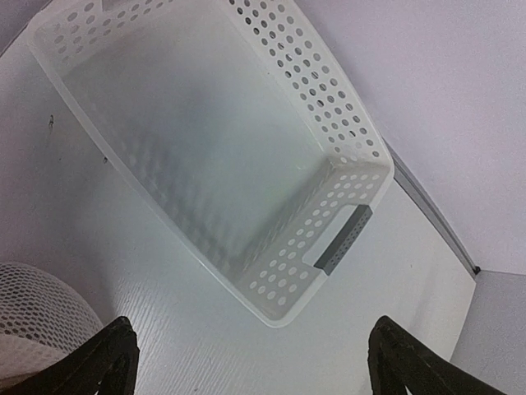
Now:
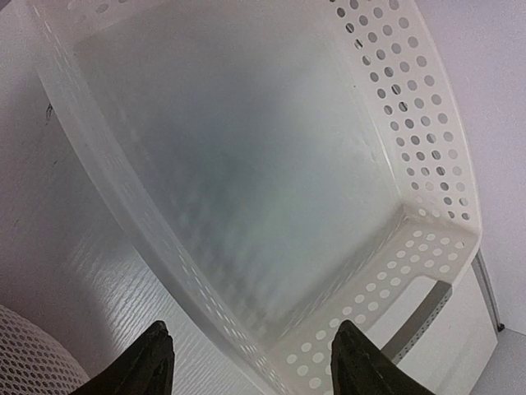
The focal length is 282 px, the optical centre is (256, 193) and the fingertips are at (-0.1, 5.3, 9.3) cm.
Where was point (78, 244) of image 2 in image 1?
[82, 214]
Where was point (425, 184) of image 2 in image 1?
[338, 136]
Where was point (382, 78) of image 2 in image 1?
[286, 63]
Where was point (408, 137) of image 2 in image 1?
[315, 103]
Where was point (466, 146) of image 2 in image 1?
[356, 99]
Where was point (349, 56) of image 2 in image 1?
[260, 51]
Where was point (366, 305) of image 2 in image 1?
[305, 234]
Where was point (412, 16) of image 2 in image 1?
[295, 13]
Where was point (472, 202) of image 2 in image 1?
[376, 141]
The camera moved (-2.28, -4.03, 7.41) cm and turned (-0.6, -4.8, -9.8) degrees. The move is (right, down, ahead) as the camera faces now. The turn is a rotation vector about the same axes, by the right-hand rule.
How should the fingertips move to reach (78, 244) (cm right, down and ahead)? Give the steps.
Match in image 1: (82, 214)
Lens distortion: too large to triangulate
Depth ≈ 14.7 cm
Right of the camera ≈ -10.9 cm
Down from the camera ≈ 3.2 cm
Offset = (right, down, depth) − fingertips = (-10.9, 3.2, 14.7) − (-0.1, 5.3, 9.3) = (-10.8, -2.1, 5.4) cm
Would the fingertips close on that exact spot? no
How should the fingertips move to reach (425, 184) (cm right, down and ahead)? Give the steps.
Match in image 1: (338, 136)
Lens distortion: too large to triangulate
Depth ≈ 21.6 cm
Right of the camera ≈ 14.8 cm
Down from the camera ≈ -0.7 cm
Offset = (right, down, depth) − fingertips = (14.8, -0.7, 21.6) − (-0.1, 5.3, 9.3) = (14.9, -6.0, 12.3) cm
Would the fingertips close on that exact spot? no
